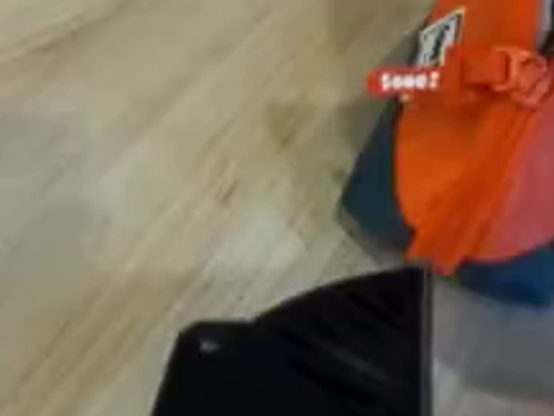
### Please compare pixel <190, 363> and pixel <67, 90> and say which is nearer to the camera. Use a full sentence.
Of the two, pixel <190, 363> and pixel <67, 90>, the one nearest the camera is pixel <190, 363>.

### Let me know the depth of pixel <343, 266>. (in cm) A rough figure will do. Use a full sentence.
In camera coordinates, pixel <343, 266> has a depth of 30 cm.

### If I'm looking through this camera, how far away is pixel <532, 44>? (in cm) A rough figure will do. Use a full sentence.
Looking through the camera, pixel <532, 44> is about 24 cm away.

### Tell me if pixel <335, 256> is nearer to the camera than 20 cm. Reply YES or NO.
NO.

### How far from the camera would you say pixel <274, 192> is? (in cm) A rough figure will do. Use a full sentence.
Pixel <274, 192> lies at roughly 31 cm from the camera.

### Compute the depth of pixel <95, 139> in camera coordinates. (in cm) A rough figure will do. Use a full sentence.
Measured from the camera, pixel <95, 139> is 32 cm away.

